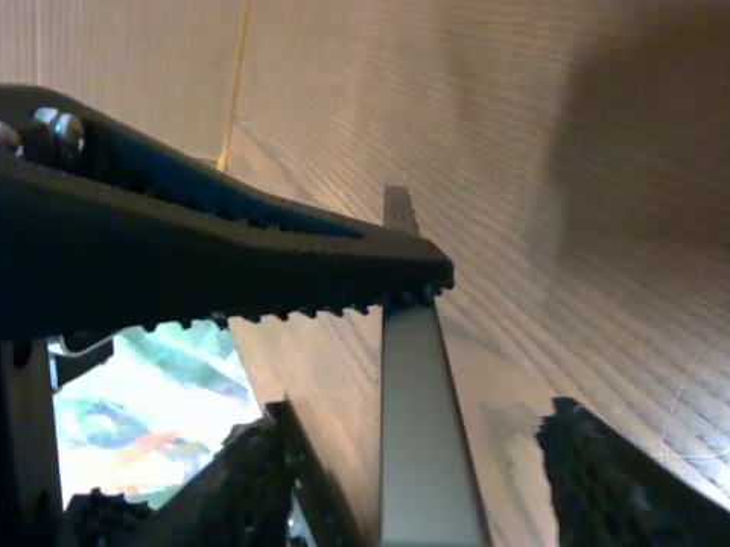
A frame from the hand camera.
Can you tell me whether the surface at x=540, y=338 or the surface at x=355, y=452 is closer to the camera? surface at x=540, y=338
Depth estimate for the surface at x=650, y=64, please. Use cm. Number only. 16.6
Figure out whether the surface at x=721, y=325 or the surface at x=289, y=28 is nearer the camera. surface at x=721, y=325
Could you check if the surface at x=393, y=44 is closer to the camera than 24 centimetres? No
